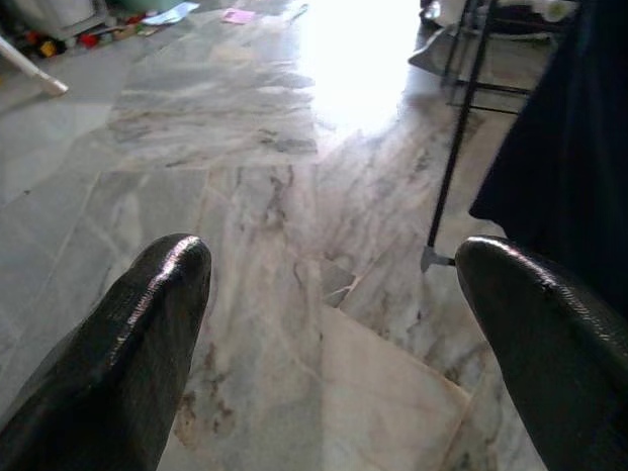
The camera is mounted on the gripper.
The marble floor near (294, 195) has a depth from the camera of 1076 millimetres.
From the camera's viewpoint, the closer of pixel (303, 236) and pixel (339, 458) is pixel (339, 458).
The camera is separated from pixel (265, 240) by 981 millimetres.
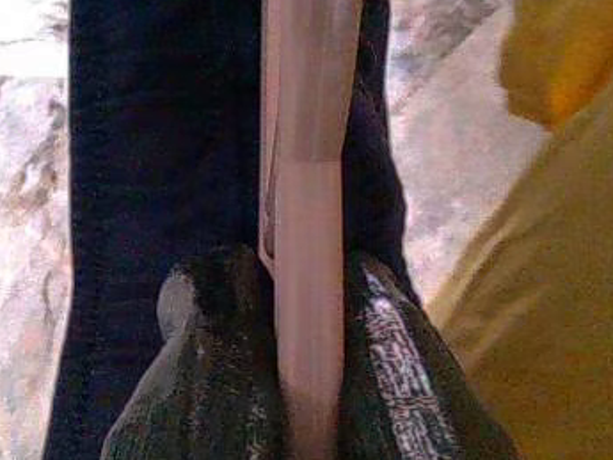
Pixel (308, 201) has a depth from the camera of 76 millimetres.
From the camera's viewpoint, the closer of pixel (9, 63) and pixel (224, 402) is pixel (224, 402).
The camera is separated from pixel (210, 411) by 62 millimetres.
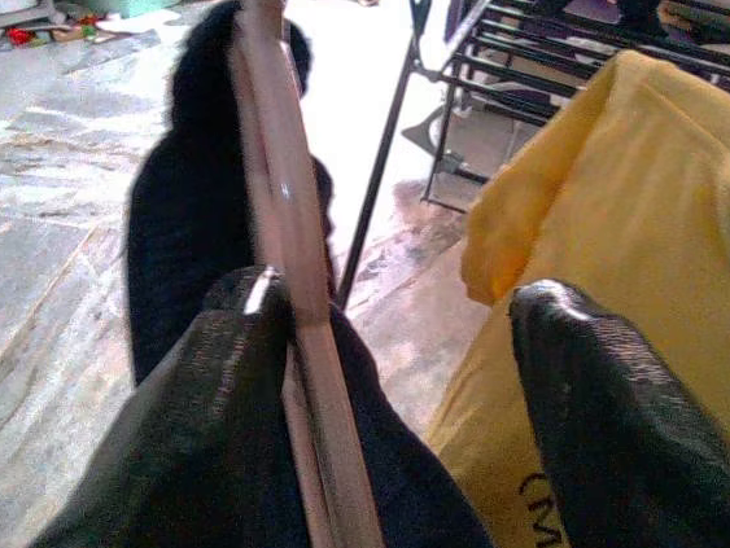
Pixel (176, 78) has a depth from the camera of 138 millimetres.
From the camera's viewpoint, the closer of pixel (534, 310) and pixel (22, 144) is pixel (534, 310).
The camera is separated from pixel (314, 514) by 112 millimetres.
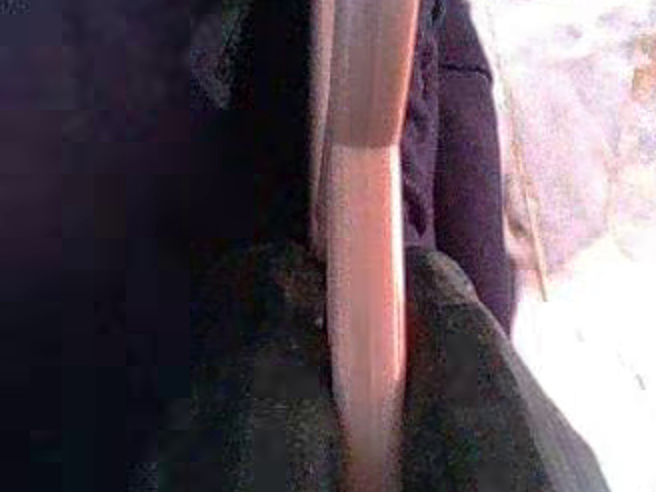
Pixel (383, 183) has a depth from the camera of 72 millimetres.
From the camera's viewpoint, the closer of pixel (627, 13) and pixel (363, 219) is pixel (363, 219).
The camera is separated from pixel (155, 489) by 60 millimetres.
